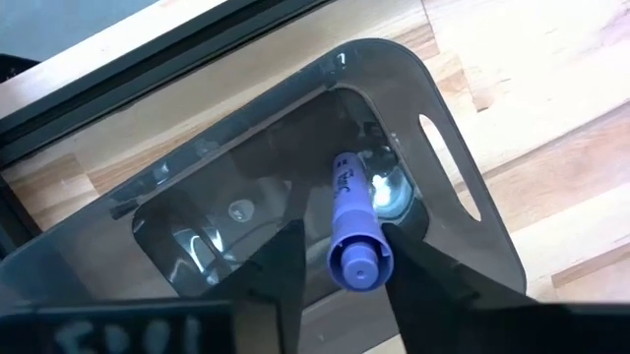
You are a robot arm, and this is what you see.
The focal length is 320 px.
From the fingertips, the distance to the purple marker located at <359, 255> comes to 3.0cm.
